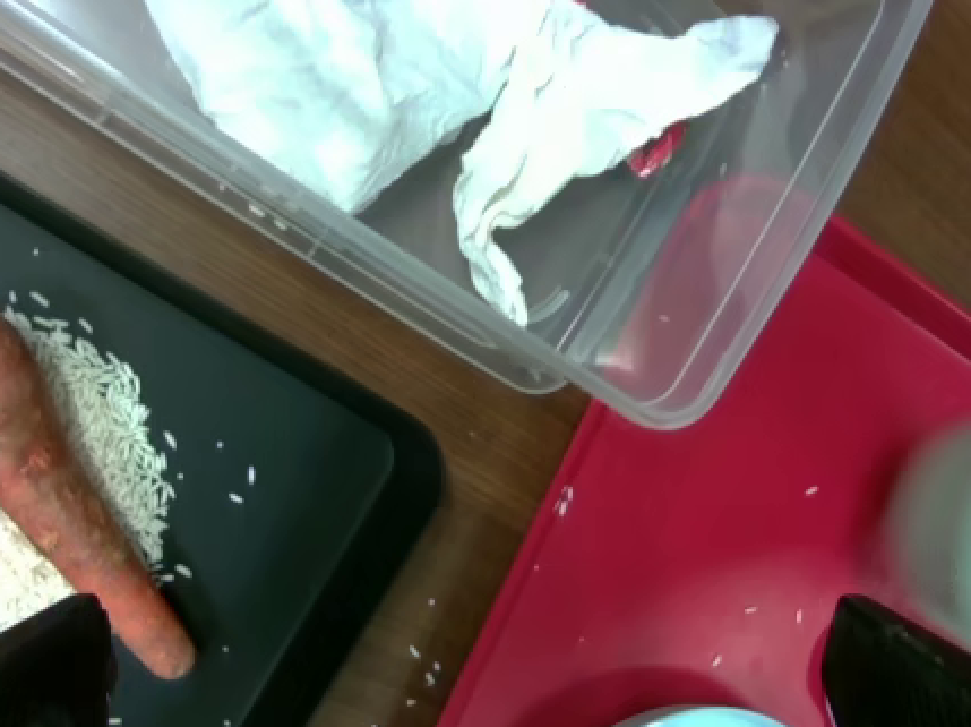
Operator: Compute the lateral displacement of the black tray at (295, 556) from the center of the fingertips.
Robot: 0.070 metres left
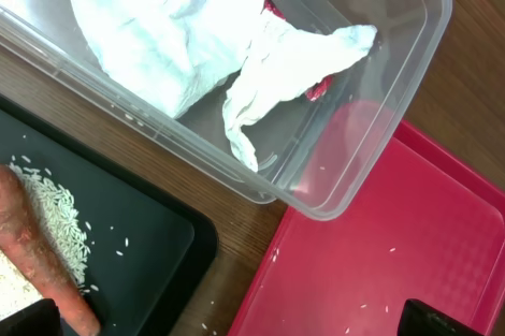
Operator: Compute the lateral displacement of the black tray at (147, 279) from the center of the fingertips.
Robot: 0.070 metres left
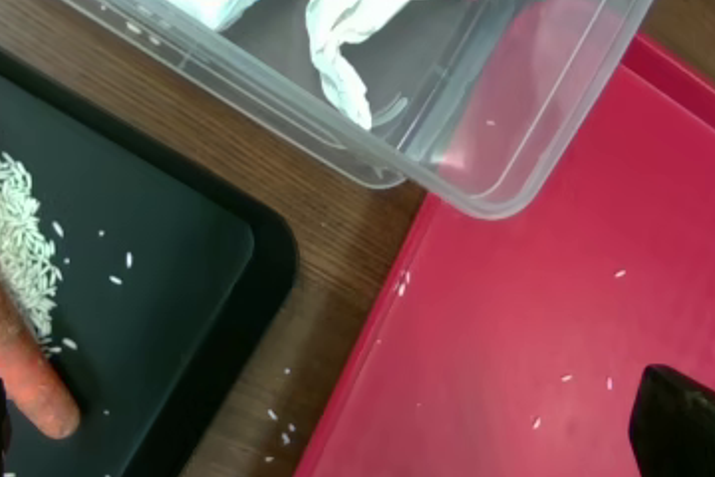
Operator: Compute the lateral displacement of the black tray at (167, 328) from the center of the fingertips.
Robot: 0.070 metres left
